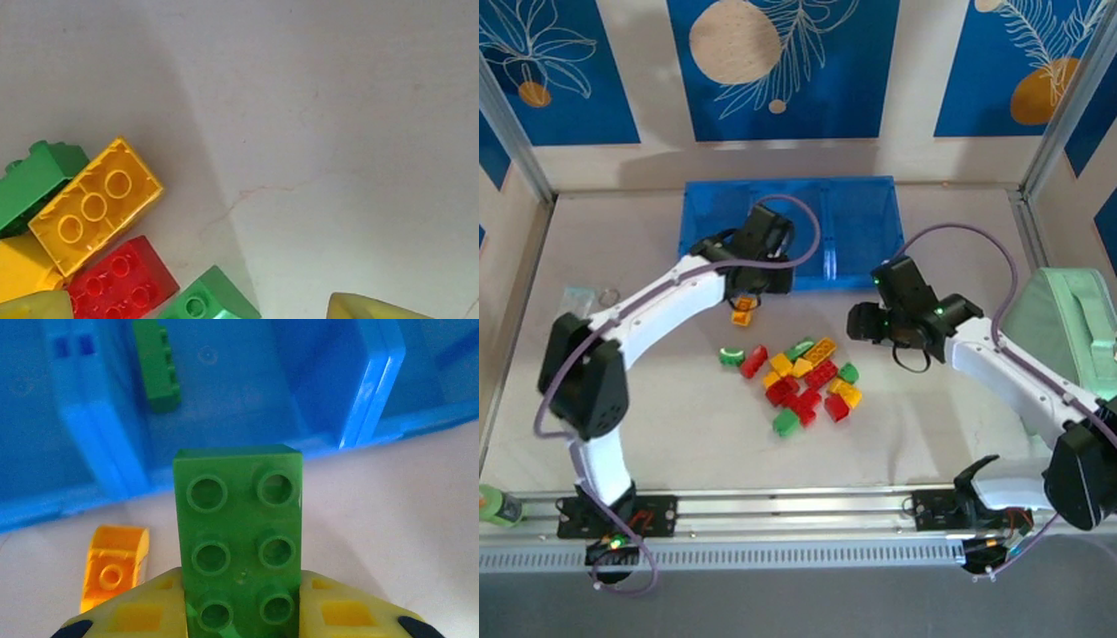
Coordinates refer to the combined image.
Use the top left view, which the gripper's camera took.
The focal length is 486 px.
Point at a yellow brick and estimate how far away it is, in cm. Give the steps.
Position in the image: (95, 207)
Opposite edges: (71, 182), (118, 234)
Size in pixels = √((118 - 71)² + (234 - 182)²) = 70 px
Real size ≈ 3.4 cm
Depth = focal length × real size / size in pixels = 486 × 3.4 / 70 = 23.6 cm
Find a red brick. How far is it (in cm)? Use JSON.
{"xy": [114, 294], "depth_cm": 21.9}
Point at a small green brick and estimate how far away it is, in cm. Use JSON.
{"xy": [202, 316], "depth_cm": 19.6}
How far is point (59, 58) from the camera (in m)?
0.25
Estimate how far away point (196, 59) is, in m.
0.23
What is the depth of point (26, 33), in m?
0.26
